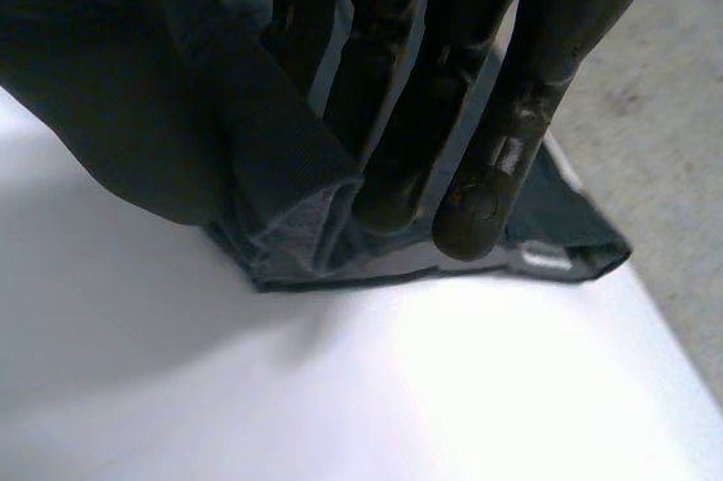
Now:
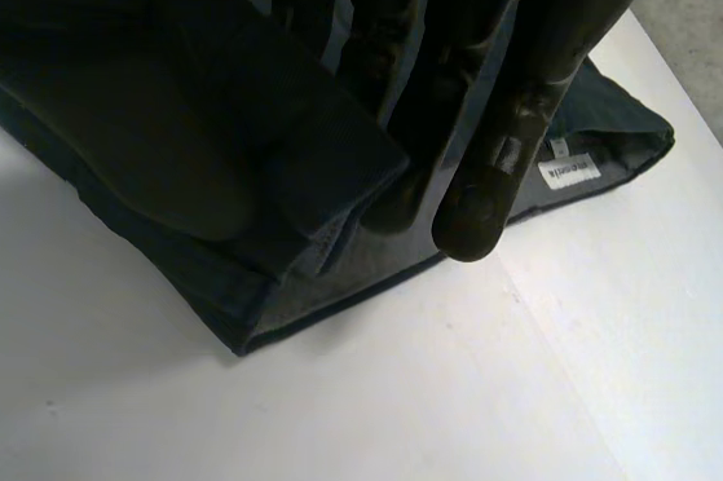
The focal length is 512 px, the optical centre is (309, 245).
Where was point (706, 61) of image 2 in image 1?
[593, 140]
